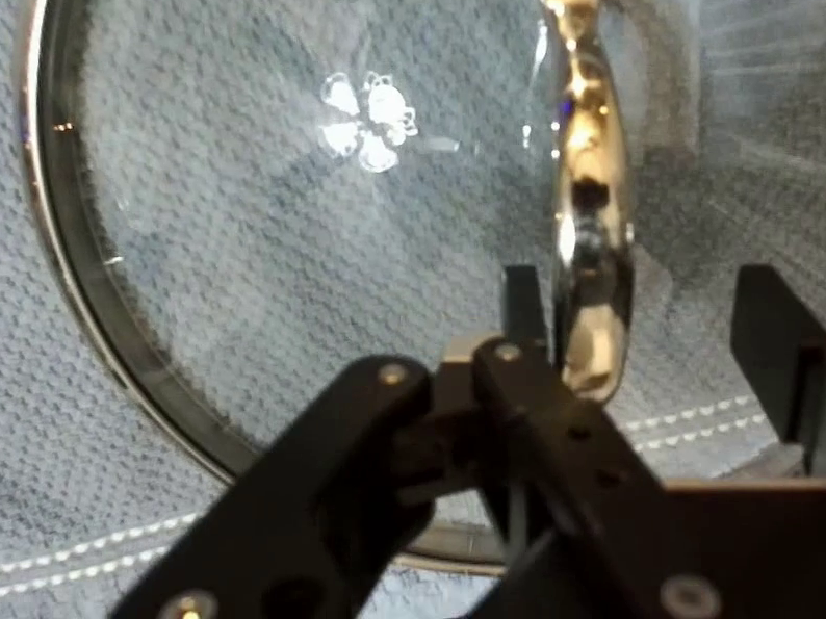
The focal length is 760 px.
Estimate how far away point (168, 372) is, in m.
0.217
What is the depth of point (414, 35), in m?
0.189
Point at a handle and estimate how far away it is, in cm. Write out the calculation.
Location: (596, 268)
Endpoints: (557, 165), (626, 162)
Apparent size = sqrt((626 - 557)^2 + (165 - 162)^2) = 69 px
Actual size ≈ 1.3 cm
Depth = focal length * actual size / apparent size = 760 * 1.3 / 69 = 14.3 cm
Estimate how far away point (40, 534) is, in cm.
23.3
